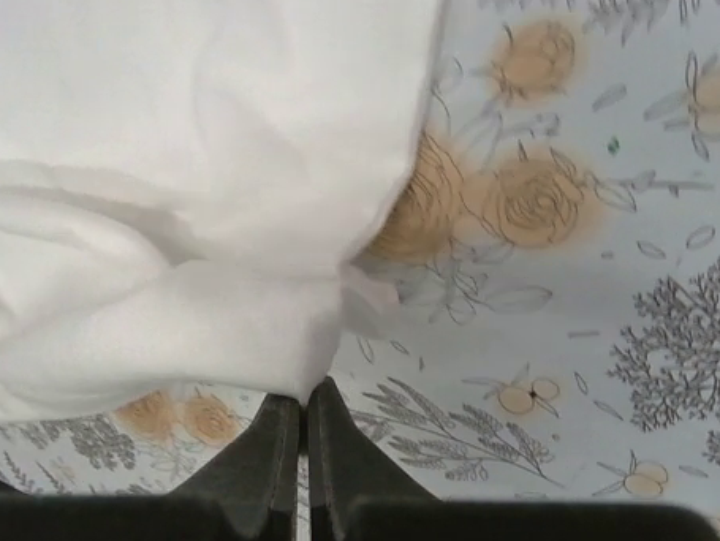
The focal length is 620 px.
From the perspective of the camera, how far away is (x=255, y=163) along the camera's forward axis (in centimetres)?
21.2

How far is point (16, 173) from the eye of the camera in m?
0.254

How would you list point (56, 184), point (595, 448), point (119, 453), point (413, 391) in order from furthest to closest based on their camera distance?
1. point (119, 453)
2. point (56, 184)
3. point (413, 391)
4. point (595, 448)

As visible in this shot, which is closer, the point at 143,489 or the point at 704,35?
the point at 704,35

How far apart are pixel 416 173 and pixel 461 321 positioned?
51 millimetres

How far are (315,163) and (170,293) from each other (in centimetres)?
6.5

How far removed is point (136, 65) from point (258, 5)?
0.055 meters

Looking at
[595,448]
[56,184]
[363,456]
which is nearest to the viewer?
[363,456]

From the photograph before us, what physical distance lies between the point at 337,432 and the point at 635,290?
0.387ft

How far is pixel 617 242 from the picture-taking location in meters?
0.183

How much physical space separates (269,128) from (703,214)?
0.130m

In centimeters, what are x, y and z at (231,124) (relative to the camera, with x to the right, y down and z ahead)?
(-4.4, -5.0, 21.2)

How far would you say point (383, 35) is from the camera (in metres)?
0.185

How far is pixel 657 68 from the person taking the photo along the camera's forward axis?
0.166 m

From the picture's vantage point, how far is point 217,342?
160 mm

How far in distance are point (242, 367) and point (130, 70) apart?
13.0 cm

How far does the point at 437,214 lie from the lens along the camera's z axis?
20.1cm

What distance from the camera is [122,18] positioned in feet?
0.717

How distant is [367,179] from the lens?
200 millimetres

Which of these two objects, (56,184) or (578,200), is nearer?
(578,200)

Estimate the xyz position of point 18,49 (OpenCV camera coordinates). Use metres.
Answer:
(-0.135, -0.087, 0.240)

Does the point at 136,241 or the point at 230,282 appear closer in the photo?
the point at 230,282

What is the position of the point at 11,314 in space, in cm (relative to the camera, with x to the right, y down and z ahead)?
(-15.3, 1.9, 26.1)
